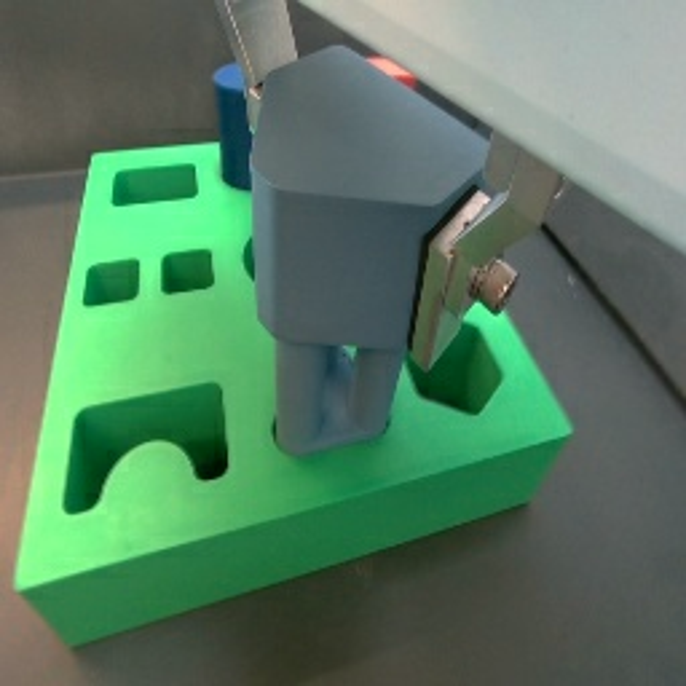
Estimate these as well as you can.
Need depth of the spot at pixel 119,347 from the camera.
7.8 inches.
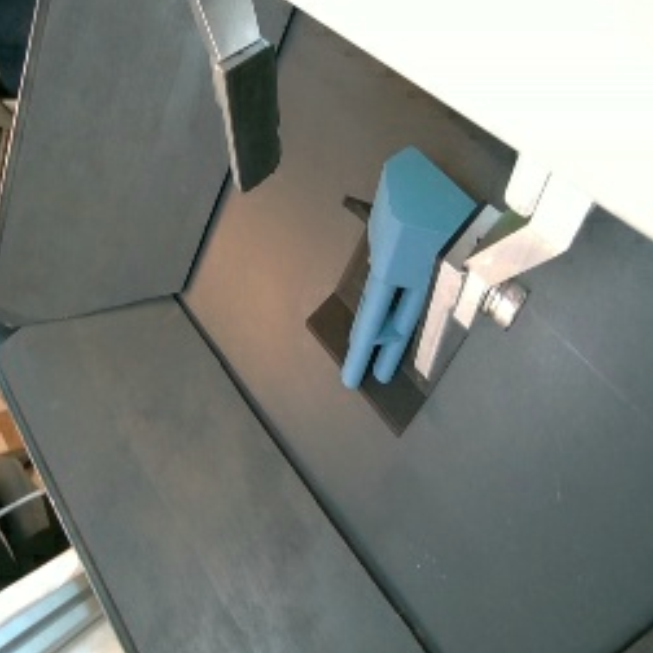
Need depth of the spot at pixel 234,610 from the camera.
15.5 inches.
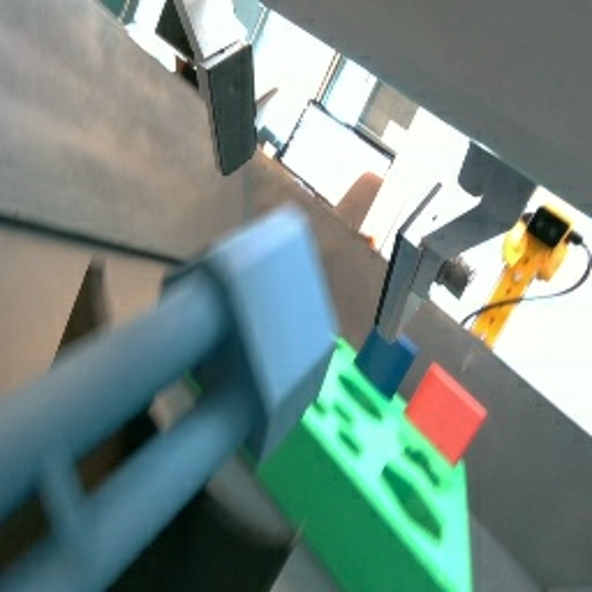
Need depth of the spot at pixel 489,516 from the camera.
17.6 inches.
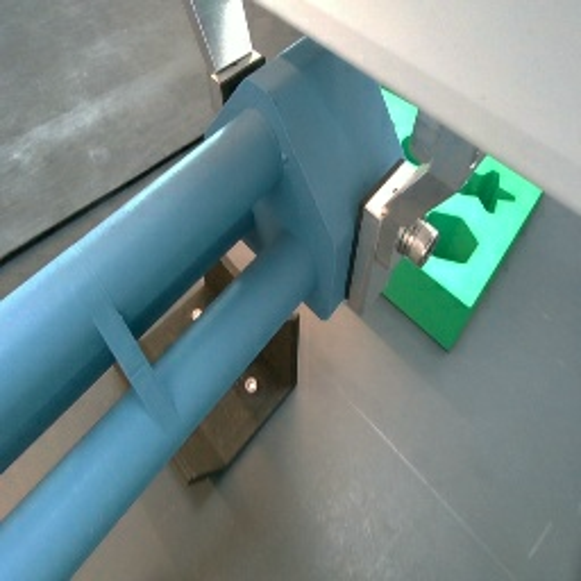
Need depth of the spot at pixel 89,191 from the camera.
16.0 inches.
